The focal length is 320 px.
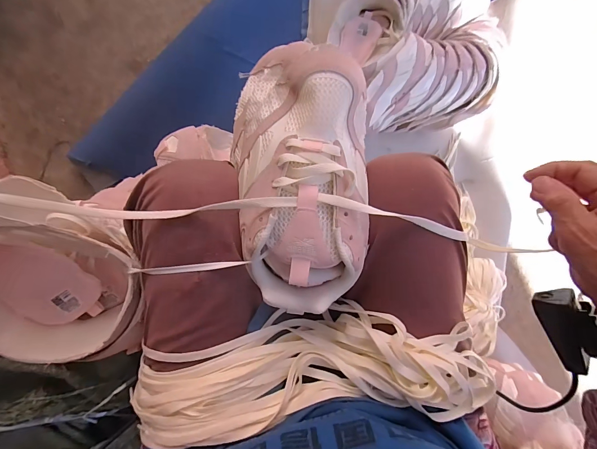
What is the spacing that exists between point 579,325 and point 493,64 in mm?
558

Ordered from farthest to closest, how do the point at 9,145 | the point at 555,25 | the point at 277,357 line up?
the point at 555,25 > the point at 9,145 > the point at 277,357

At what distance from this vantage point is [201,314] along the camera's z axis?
27.8 centimetres

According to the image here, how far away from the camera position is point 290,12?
0.732m

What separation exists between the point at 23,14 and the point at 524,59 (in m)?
1.381

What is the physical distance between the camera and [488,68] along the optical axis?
62.0cm

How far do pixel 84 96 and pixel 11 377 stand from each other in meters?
0.548

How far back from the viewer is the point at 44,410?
50.6cm

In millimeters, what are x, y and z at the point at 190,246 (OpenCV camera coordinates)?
(-91, 18, 267)

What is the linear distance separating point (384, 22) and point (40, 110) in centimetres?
75.8

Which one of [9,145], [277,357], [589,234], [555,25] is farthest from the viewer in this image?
[555,25]

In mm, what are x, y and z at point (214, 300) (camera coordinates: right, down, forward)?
(-75, 68, 281)

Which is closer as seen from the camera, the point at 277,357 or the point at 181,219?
the point at 181,219

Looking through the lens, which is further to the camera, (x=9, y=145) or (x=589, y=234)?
(x=9, y=145)

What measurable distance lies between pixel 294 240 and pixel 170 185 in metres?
0.122

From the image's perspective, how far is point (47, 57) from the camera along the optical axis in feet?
2.226

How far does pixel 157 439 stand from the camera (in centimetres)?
28.0

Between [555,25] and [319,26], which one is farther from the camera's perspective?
[555,25]

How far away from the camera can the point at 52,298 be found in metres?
0.338

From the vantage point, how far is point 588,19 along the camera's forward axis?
91.5 centimetres

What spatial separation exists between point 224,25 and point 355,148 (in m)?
0.573

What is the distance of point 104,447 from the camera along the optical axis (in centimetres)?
56.2

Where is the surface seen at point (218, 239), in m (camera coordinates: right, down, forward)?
(-0.069, 0.013, 0.270)
